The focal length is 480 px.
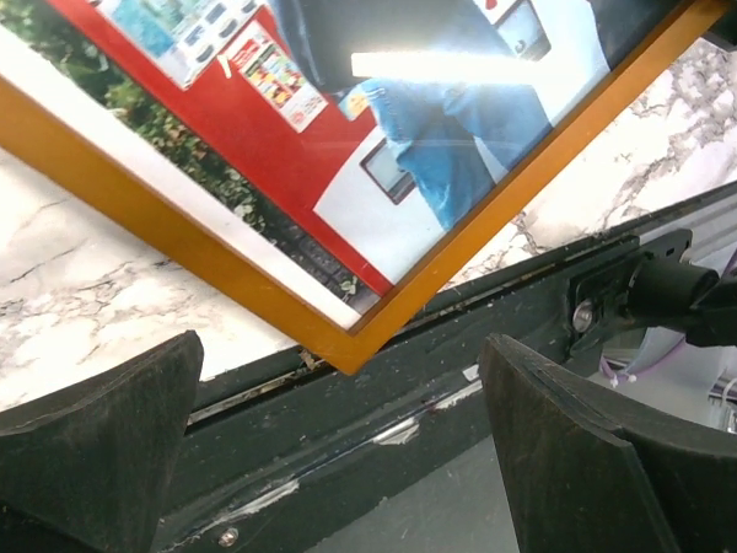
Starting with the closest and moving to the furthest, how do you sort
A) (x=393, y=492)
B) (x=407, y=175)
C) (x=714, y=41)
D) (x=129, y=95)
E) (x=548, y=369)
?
(x=548, y=369), (x=129, y=95), (x=407, y=175), (x=714, y=41), (x=393, y=492)

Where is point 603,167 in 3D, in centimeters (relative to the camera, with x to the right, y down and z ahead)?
(19.6, -9.0, 40.2)

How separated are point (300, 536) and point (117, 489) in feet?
0.83

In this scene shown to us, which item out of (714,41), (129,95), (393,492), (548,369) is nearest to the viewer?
(548,369)

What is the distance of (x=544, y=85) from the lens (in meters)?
0.24

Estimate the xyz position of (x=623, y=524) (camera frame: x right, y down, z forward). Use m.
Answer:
(0.037, 0.036, 0.069)

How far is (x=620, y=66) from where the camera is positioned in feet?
0.83

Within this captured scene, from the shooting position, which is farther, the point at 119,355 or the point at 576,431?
the point at 119,355

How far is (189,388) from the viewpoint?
137 millimetres

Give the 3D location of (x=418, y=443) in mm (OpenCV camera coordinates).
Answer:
(37, 124, 355)

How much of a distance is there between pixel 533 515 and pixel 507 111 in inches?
7.84

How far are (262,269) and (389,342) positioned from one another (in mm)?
117

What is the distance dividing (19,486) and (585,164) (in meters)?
0.41

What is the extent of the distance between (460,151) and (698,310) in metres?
0.29

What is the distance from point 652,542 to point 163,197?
197 mm

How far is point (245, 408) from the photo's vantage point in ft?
0.89

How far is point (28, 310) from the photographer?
19.8cm

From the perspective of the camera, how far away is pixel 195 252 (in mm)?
215

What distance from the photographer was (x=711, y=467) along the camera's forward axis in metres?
0.05

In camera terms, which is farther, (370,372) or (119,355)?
(370,372)

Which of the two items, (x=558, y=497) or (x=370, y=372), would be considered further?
(x=370, y=372)

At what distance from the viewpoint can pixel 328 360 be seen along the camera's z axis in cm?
26.7

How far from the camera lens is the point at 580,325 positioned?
0.43 metres
